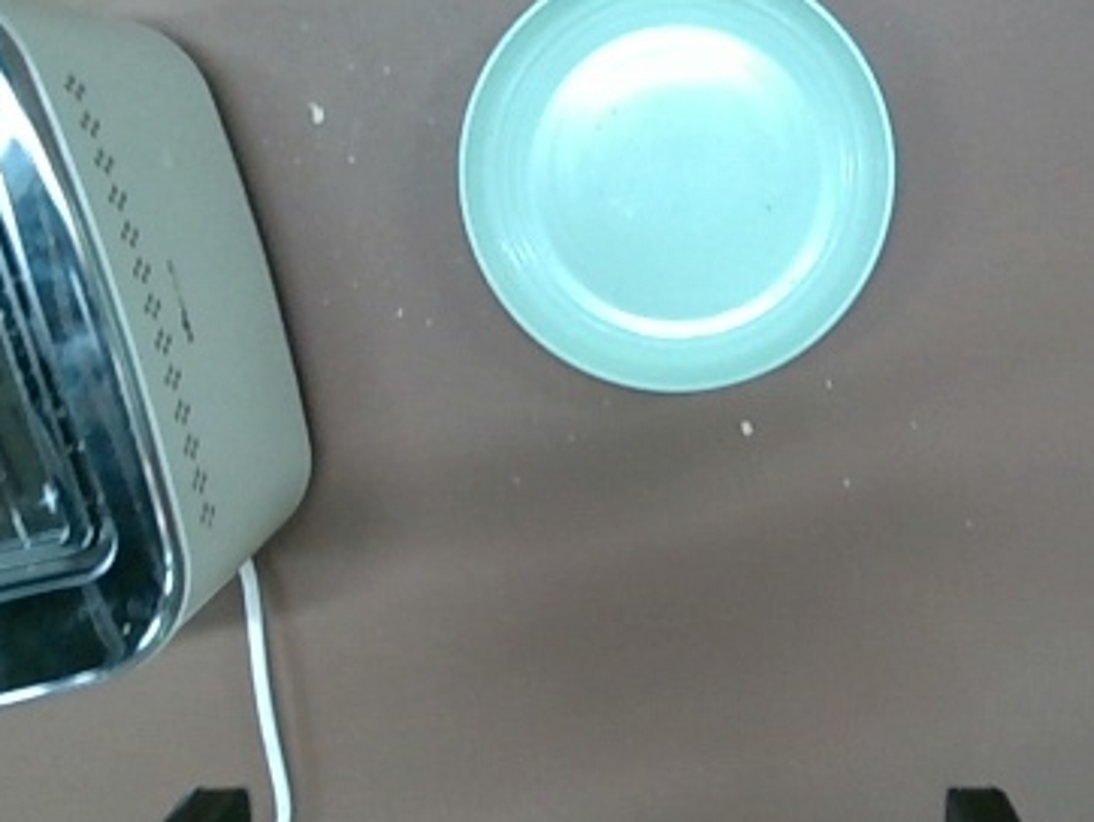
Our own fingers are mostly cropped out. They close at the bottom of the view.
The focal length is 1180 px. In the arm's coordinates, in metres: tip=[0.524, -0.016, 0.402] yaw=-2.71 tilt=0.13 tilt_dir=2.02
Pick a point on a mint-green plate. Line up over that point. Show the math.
Mint-green plate: pixel (678, 158)
Spot straight below the gripper: (654, 317)
Offset right in the picture ≈ 0.014 m
Offset up in the picture ≈ 0.075 m
Picture right, in the arm's axes = (cos(yaw), sin(yaw)) = (cos(-2.71), sin(-2.71)) = (-0.908, -0.418)
Picture up, in the arm's axes = (-sin(yaw), cos(yaw)) = (0.418, -0.908)
Move = offset right × picture right + offset up × picture up = 0.014 × (-0.908, -0.418) + 0.075 × (0.418, -0.908) = (0.019, -0.074) m
Target = tip + move = (0.524, -0.016) + (0.019, -0.074) = (0.543, -0.090) m
Length of the move = √(0.019² + (-0.074)²) = 0.076 m
Lined up already (within 0.02 m)? 0.076 ≥ 0.02, so no
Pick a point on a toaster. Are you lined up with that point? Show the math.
Toaster: pixel (7, 424)
Spot straight below the gripper: (654, 317)
Offset right in the picture ≈ -0.229 m
Offset up in the picture ≈ -0.008 m
Picture right, in the arm's axes = (cos(yaw), sin(yaw)) = (cos(-2.71), sin(-2.71)) = (-0.908, -0.418)
Picture up, in the arm's axes = (-sin(yaw), cos(yaw)) = (0.418, -0.908)
Move = offset right × picture right + offset up × picture up = -0.229 × (-0.908, -0.418) + (-0.008) × (0.418, -0.908) = (0.205, 0.103) m
Target = tip + move = (0.524, -0.016) + (0.205, 0.103) = (0.729, 0.087) m
Length of the move = √(0.205² + 0.103²) = 0.229 m
Lined up (within 0.02 m)? 0.229 ≥ 0.02, so no
